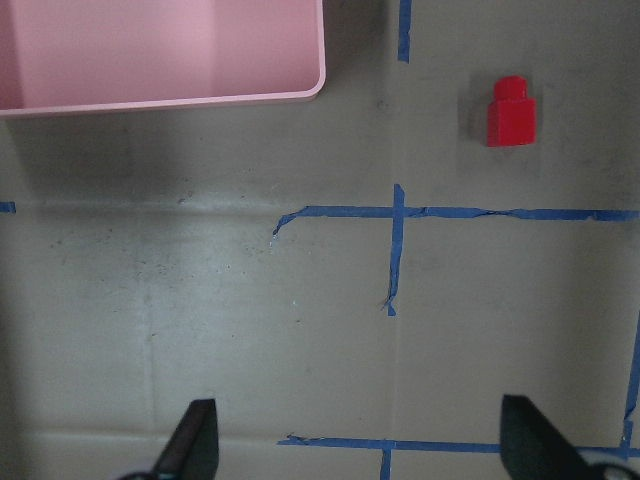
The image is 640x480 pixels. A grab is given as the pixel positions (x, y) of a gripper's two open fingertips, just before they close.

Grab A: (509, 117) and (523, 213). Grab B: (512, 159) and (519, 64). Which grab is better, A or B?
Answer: B

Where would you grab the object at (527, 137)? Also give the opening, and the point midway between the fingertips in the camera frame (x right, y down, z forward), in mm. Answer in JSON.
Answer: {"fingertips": [[500, 62], [514, 162]], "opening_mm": 86, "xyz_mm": [162, -112, 403]}

